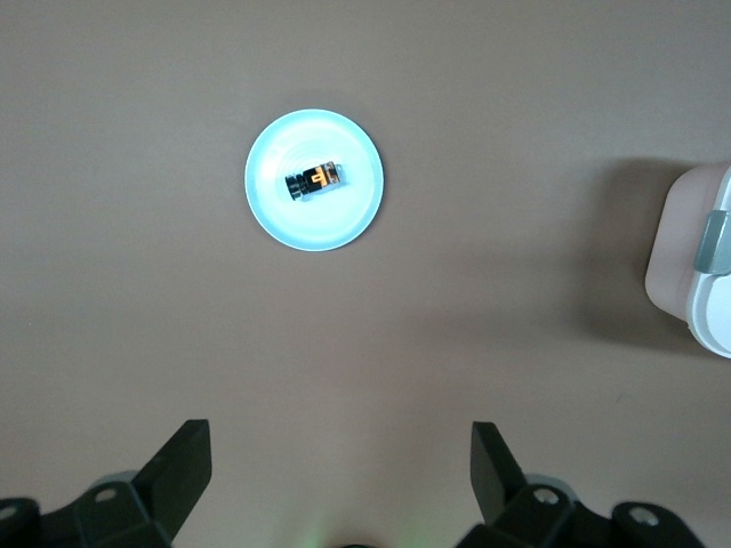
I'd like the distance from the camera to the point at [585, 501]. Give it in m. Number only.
0.671

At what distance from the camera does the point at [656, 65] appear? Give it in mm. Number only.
560

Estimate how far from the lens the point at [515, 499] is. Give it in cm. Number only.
10.7

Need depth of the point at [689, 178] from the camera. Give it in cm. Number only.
54.2

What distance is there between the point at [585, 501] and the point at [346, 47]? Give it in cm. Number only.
74.3

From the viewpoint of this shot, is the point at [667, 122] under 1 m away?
Yes

